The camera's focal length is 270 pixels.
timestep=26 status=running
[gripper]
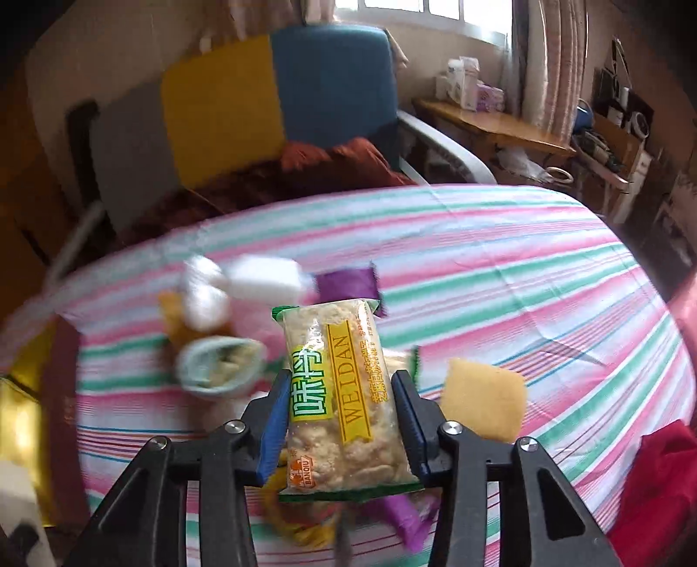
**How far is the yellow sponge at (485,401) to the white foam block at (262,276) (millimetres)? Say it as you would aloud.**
One hundred eighty-six millimetres

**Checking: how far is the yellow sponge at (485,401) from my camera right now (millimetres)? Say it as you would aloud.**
One hundred fifty-six millimetres

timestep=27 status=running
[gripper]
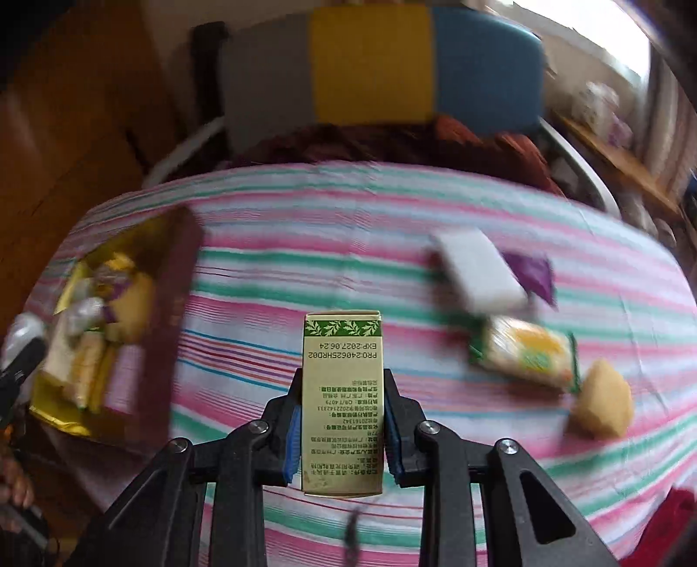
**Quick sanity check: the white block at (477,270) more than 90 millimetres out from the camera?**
Yes

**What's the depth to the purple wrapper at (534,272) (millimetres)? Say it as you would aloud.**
Two hundred eight millimetres

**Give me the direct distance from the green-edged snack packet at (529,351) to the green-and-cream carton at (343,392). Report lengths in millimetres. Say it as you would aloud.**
One hundred seventy-one millimetres

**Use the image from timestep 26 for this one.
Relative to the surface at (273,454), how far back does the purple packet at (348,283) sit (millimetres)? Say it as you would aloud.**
One hundred sixty-five millimetres

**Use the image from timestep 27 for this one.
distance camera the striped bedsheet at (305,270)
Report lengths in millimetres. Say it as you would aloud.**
Two hundred fifty-nine millimetres

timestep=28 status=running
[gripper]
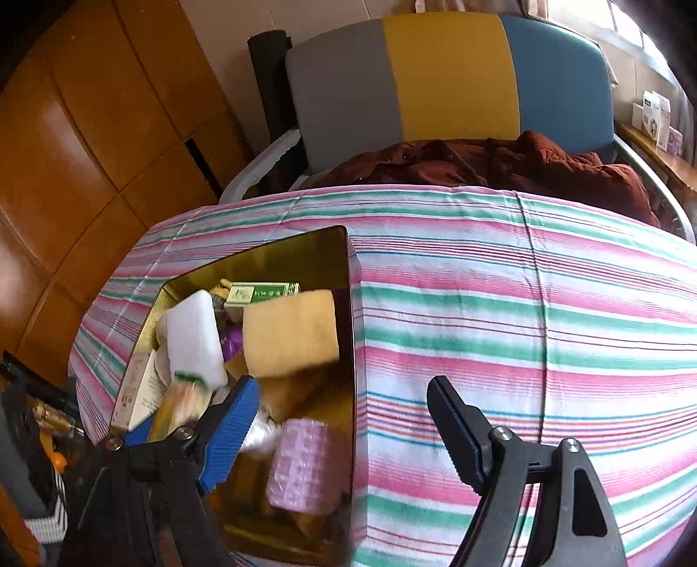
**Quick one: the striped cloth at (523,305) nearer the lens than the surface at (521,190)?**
Yes

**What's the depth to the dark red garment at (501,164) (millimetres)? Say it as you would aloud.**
Five hundred millimetres

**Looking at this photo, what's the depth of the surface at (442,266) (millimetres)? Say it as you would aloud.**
Two hundred fifty-nine millimetres

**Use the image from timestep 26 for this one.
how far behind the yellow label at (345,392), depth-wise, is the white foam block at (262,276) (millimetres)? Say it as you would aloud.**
Ninety-five millimetres

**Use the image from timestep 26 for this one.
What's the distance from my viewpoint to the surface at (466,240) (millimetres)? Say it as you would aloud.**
Three hundred ten millimetres

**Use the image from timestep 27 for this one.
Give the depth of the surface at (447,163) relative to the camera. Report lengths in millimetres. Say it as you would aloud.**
Four hundred sixty-eight millimetres

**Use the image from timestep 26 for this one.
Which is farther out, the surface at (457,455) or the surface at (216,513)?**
The surface at (457,455)

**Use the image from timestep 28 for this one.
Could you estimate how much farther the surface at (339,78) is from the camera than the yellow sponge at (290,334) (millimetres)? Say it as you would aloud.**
Four hundred seventy millimetres

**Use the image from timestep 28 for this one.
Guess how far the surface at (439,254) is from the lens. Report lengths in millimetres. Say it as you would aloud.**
Two hundred sixty-eight millimetres

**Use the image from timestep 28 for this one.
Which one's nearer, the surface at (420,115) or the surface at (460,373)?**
The surface at (460,373)

